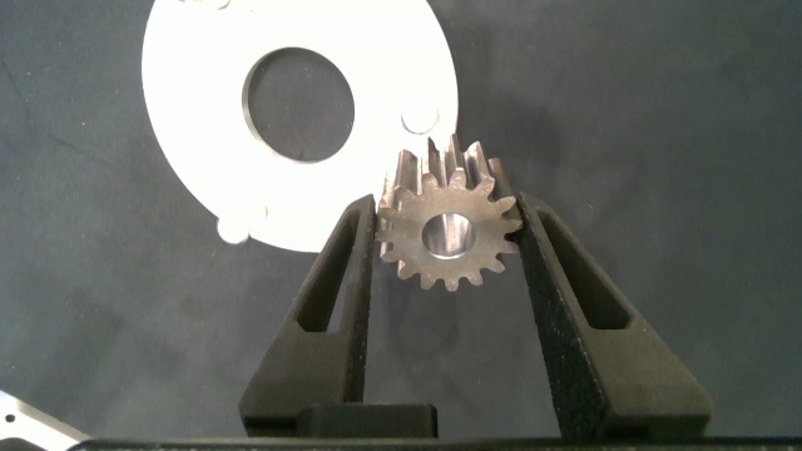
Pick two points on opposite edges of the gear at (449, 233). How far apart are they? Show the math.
Physical size ≈ 3.7 cm
Edges: (428, 153), (461, 277)
Size in the image = √((461 - 428)² + (277 - 153)²) = 128 px
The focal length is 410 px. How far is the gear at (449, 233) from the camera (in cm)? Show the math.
Distance from the camera = focal length · physical size / size in the image = 410 · 3.7 / 128 = 11.9 cm
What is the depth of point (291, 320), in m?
0.08
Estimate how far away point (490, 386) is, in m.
0.24
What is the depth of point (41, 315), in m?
0.24
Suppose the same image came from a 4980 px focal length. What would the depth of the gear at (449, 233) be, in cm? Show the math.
Distance from the camera = focal length · physical size / size in the image = 4980 · 3.7 / 128 = 144.0 cm
